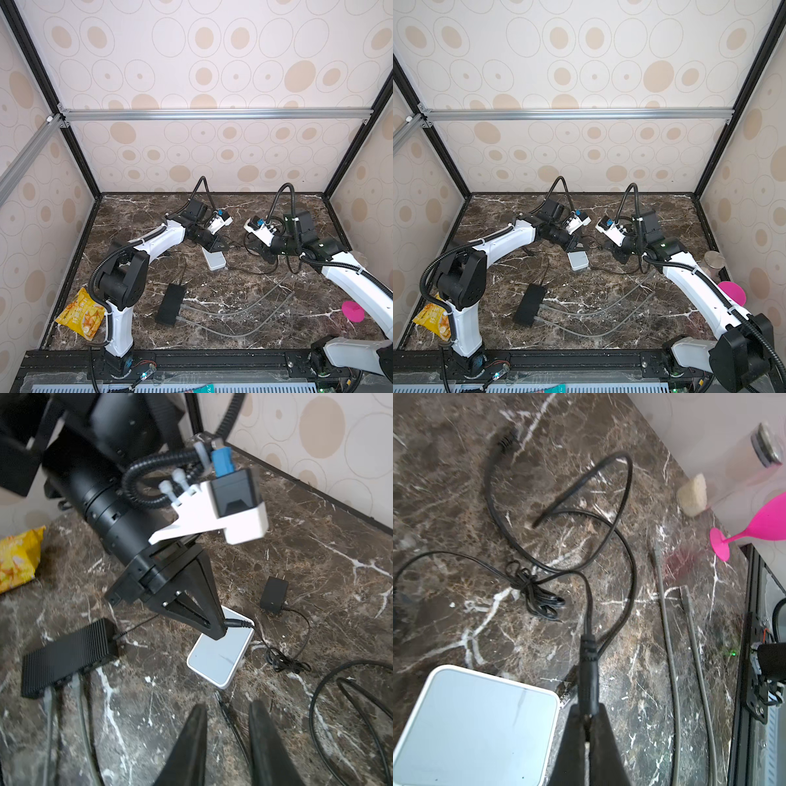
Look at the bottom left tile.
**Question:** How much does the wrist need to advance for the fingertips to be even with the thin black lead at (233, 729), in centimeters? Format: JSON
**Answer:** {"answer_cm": 12}

